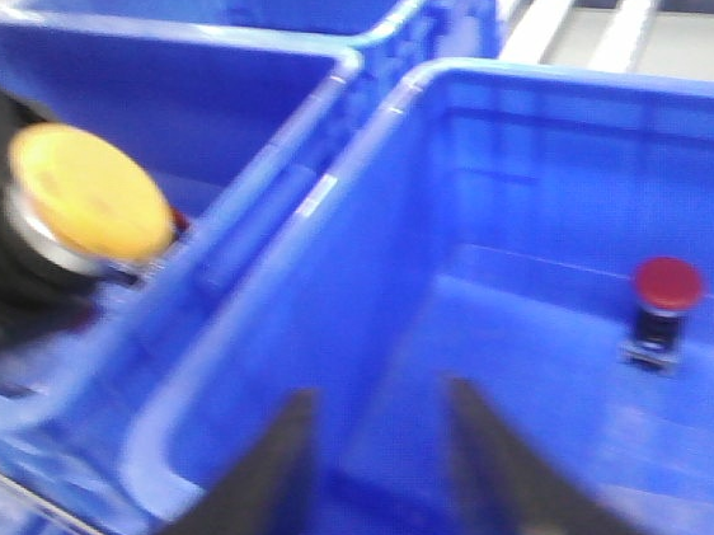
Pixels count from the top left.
3D distance between point <686, 432> and point <92, 492> ... 344 mm
depth to point <616, 414> ... 396 mm
point <170, 295> distance from viewpoint ... 319 mm
point <92, 492> depth estimate ... 341 mm
point <530, 0> vs point <686, 432> farther ... point <530, 0>
